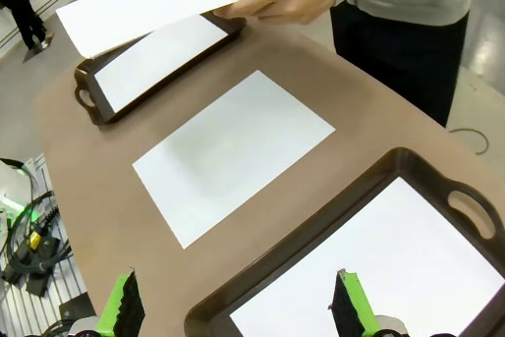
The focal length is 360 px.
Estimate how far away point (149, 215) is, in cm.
56.5
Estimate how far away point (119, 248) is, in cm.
55.2
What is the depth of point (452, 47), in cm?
61.4
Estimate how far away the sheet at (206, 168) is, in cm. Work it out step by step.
Actual size ≈ 29.6 cm
Edge pixels: (157, 207), (296, 99)
Size in pixels = sqrt((296 - 157)^2 + (207 - 99)^2) = 176 px
Distance from the camera = focal length * actual size / size in pixels = 360 * 29.6 / 176 = 60.5 cm
